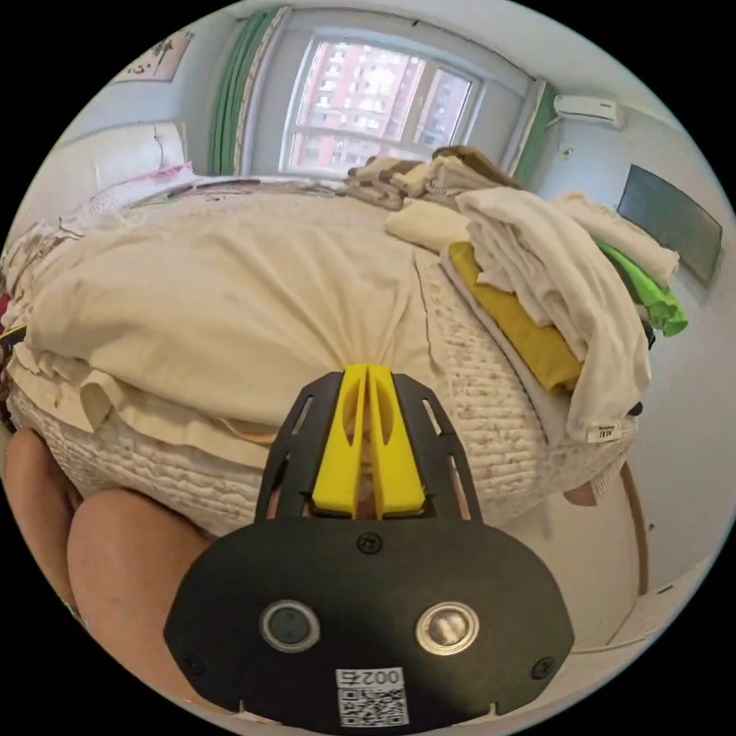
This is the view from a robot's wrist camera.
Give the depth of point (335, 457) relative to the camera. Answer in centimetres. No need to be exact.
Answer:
7 centimetres
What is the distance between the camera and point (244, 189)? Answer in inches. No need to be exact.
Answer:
30 inches
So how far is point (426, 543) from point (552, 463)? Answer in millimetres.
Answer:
228 millimetres
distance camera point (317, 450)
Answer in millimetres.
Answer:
72 millimetres
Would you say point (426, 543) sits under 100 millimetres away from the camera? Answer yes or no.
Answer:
yes
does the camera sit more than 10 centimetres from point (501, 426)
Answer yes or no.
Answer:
yes
